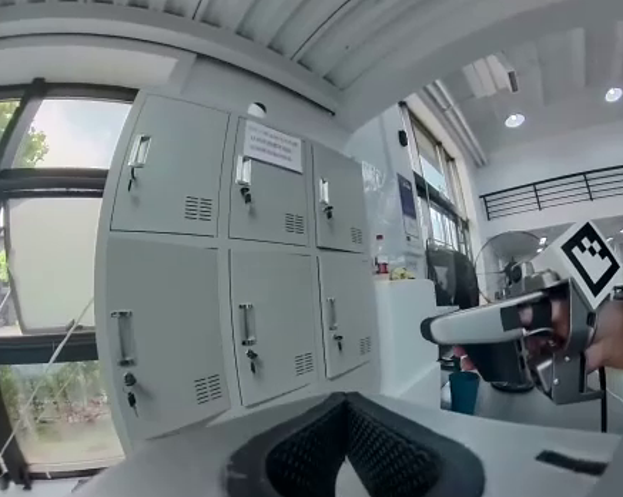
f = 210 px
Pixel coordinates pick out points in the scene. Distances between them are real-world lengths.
A straight line from the spot at (168, 359) to the spot at (401, 331) would be 85.7 cm long.
The direct distance between the spot at (328, 284) and the spot at (506, 416) works out to 164.8 cm.
The photo places the spot at (168, 359) at a depth of 39.6 cm.
Between the spot at (506, 416) and the spot at (523, 306), the more distant from the lens is the spot at (506, 416).
In camera coordinates, the spot at (432, 141) has a depth of 459.1 cm.
The distance from the camera to the spot at (401, 331) is 84.6 cm.
The z-distance from the camera to the spot at (233, 339) is 51.6 cm.
